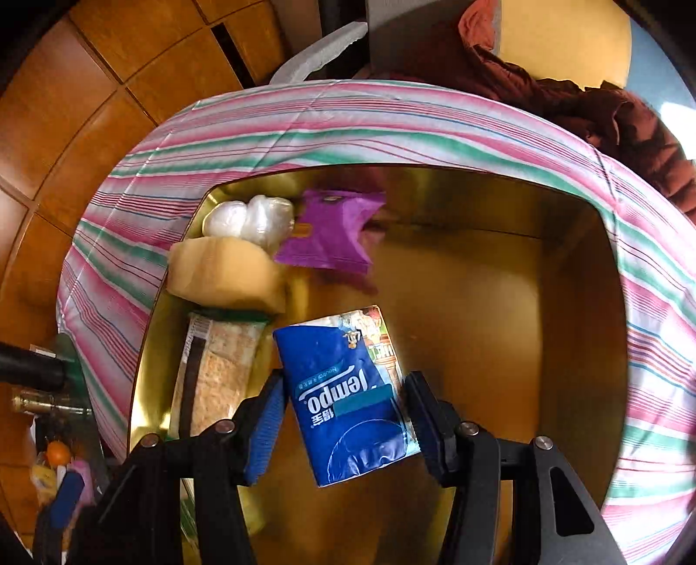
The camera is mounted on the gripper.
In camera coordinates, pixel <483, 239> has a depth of 16 centimeters.
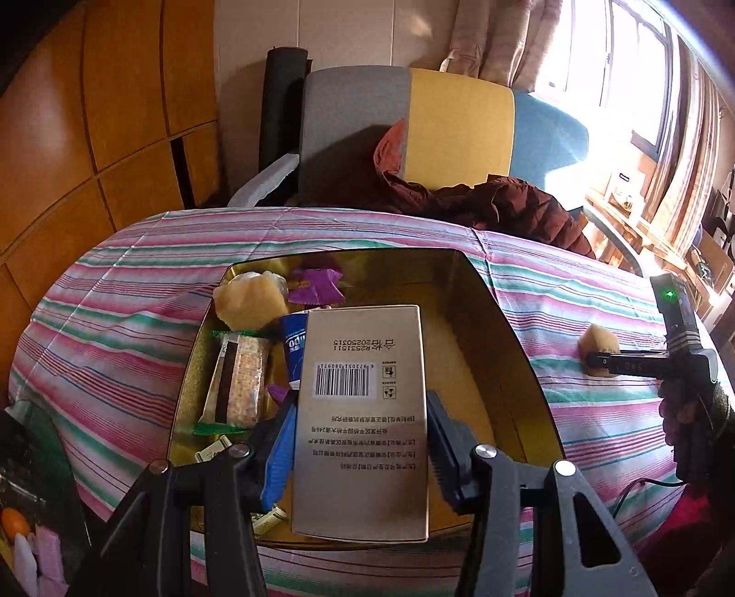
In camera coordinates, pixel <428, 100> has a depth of 72 centimeters.
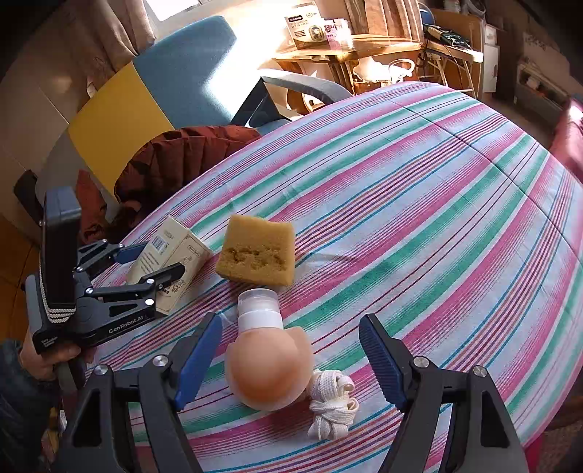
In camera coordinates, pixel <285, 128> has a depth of 34 centimeters.
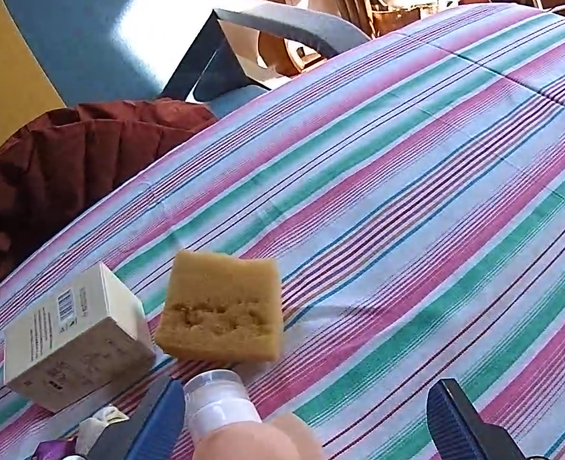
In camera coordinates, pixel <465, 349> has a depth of 19 centimeters.
